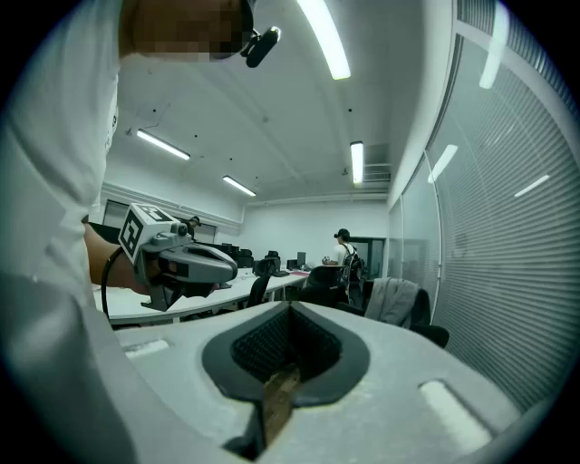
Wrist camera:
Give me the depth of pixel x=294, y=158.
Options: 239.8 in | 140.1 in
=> 140.1 in
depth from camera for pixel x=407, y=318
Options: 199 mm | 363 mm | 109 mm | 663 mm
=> 363 mm
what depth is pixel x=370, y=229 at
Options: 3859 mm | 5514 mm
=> 3859 mm
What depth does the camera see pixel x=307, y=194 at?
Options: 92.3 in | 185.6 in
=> 185.6 in
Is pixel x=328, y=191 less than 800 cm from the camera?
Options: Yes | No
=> Yes
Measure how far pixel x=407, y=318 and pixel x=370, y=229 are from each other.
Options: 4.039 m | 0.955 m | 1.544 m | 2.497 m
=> 4.039 m
